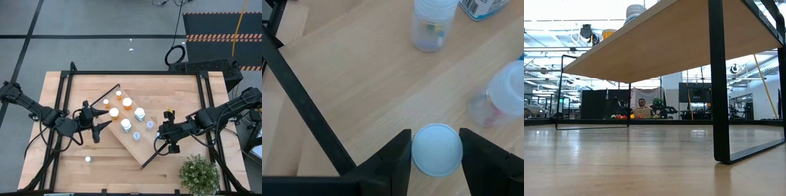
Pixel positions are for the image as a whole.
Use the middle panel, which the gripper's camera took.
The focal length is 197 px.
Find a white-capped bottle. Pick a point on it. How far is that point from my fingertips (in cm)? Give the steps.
Where the fingertips would meet: pixel (434, 135), depth ≈ 10.9 cm
White-capped bottle: pixel (436, 150), depth ≈ 8.8 cm
Ahead = object depth - fingertip depth = 8.8 - 10.9 = -2.1 cm
Right of the fingertips ≈ -0.1 cm
Down from the fingertips ≈ 0.3 cm
Straight-line distance = sqrt(ahead^2 + right^2 + down^2) = sqrt((-2.1)^2 + (-0.1)^2 + 0.3^2) = 2.1 cm
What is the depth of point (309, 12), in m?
0.351
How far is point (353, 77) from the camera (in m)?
0.170
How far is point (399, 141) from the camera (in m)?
0.086
